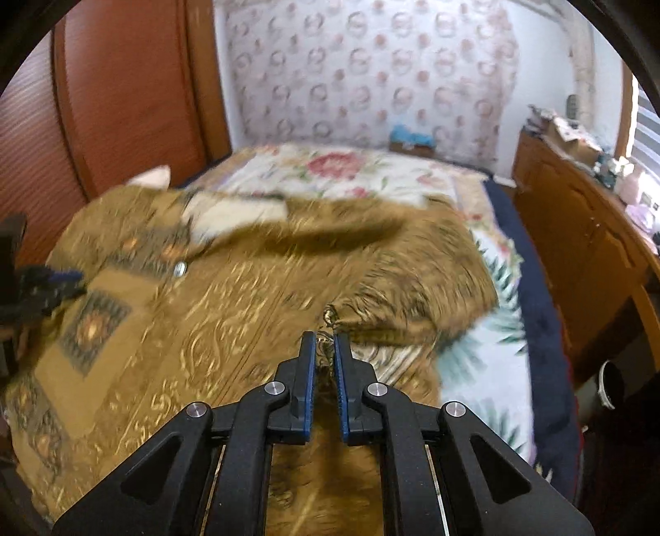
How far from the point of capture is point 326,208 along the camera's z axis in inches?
11.41

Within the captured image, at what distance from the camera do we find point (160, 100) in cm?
79.4

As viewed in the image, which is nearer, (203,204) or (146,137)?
(203,204)

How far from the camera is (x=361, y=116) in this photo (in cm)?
168.0

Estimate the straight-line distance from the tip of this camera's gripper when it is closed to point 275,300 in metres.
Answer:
0.092

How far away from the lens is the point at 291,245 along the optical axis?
0.245 meters

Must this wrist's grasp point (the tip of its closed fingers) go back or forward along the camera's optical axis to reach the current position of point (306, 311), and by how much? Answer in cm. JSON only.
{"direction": "forward", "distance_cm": 7.2}

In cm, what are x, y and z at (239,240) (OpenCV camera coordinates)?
(-8.4, -3.4, 24.7)

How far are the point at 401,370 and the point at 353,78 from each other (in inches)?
79.84

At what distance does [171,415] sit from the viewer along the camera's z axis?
0.136 m

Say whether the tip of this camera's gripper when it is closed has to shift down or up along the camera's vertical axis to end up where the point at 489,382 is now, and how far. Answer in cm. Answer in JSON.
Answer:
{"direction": "down", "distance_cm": 4.3}

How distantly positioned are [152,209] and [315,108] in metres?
1.847

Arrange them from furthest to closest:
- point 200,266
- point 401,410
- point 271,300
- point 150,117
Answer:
1. point 150,117
2. point 200,266
3. point 271,300
4. point 401,410

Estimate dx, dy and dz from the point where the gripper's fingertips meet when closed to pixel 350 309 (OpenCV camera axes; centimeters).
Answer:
(1.4, -1.7, 0.8)

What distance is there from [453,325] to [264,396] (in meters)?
0.135

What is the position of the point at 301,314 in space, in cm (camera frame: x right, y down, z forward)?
(-1.7, 3.2, 19.9)

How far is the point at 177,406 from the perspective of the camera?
0.141m

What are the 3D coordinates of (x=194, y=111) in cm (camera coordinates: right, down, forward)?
(-68.1, -86.1, 103.0)

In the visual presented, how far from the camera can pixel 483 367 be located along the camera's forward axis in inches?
6.03

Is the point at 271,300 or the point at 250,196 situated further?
the point at 250,196

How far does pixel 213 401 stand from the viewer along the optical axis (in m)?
0.143

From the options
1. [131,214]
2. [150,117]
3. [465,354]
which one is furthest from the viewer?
[150,117]

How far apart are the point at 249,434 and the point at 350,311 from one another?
0.298 ft

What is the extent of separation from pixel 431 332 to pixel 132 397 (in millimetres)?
230

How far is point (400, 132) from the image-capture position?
1618 millimetres

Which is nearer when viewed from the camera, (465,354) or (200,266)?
(465,354)

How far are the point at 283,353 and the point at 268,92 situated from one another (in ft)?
7.286
